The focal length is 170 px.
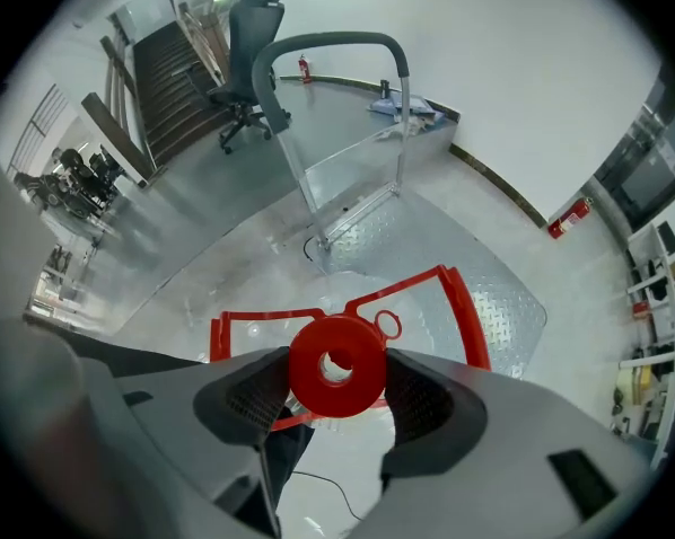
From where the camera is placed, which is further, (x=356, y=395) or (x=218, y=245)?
(x=218, y=245)

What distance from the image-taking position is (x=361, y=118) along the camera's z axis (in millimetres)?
1058

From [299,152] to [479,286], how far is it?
1.19 m

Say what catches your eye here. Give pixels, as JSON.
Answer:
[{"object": "clear jug", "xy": [320, 297]}, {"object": "red cap", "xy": [338, 368]}]

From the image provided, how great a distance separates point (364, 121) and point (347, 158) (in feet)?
3.26

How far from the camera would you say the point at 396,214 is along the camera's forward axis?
0.75m

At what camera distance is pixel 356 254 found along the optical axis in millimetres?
701

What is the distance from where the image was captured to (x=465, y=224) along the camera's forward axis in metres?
0.89

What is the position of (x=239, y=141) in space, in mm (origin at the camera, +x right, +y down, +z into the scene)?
(-808, -1051, 1102)

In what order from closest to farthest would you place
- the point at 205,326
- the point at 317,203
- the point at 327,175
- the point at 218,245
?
the point at 327,175, the point at 317,203, the point at 218,245, the point at 205,326

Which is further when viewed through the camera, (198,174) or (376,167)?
(198,174)

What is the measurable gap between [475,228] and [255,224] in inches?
49.86

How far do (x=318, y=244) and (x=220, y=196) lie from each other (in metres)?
0.67

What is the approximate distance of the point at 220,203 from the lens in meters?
0.80

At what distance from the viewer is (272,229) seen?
0.88 meters

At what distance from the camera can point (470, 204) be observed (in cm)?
94.8

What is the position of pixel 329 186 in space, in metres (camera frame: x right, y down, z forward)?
(-0.027, -0.257, 0.497)

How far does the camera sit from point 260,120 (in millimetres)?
1144
